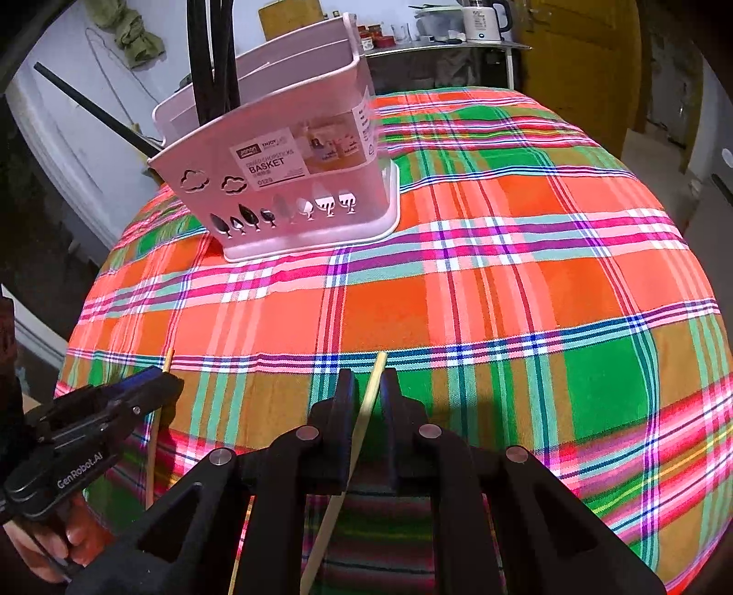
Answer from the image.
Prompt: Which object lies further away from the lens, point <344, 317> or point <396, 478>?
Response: point <344, 317>

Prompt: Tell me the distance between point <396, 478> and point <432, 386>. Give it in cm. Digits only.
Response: 5.9

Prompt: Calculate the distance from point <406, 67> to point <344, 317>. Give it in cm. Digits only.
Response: 149.1

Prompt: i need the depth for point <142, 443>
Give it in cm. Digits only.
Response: 13.8

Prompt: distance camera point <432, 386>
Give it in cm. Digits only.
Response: 11.9

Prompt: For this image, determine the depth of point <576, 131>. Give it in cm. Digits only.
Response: 18.9

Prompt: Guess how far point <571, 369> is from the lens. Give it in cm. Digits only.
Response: 10.1

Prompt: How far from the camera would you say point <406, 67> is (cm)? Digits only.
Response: 101.1

